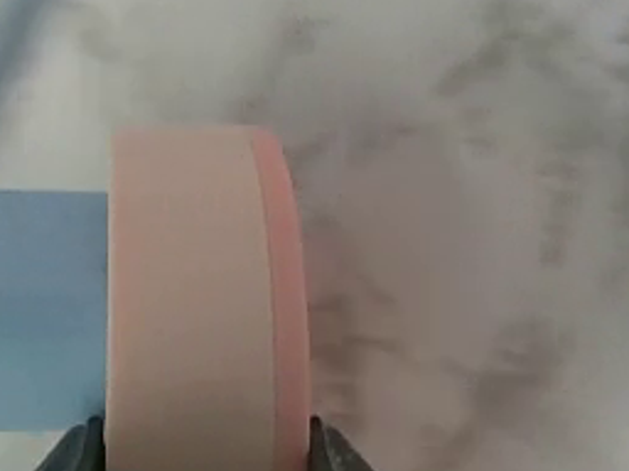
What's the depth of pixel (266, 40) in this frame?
The distance between the lens and pixel (266, 40) is 21.6 cm.

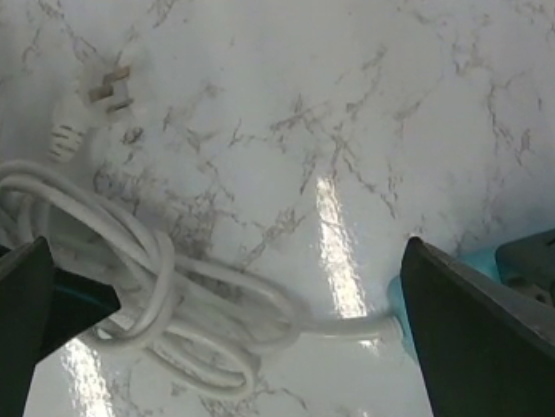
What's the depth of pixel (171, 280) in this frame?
The distance between the lens and pixel (171, 280) is 31.6 cm.

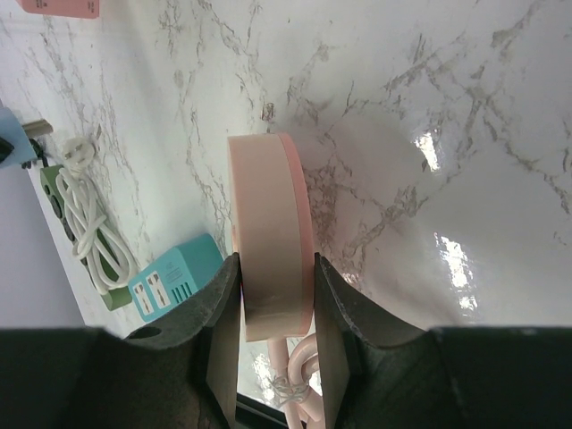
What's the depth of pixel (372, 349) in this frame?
The distance between the lens and pixel (372, 349) is 5.8 cm.

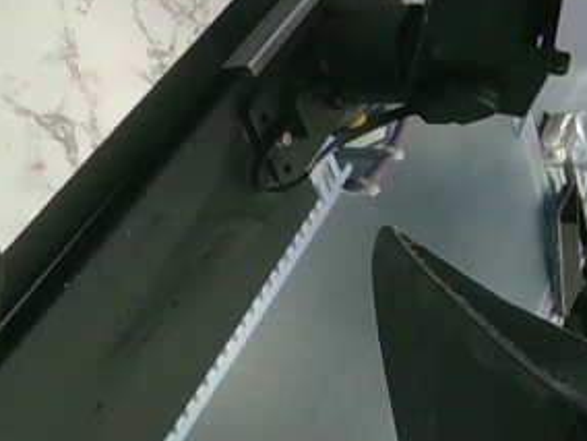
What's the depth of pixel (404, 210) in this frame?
The distance between the lens and pixel (404, 210) is 65.2 cm.

